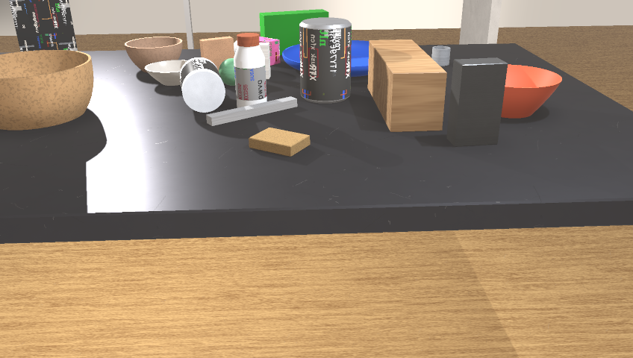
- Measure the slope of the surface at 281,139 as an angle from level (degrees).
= 0
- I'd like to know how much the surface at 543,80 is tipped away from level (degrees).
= 61
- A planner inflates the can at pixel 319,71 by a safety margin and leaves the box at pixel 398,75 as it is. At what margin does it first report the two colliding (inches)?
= 1.2
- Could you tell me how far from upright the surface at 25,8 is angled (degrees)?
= 0
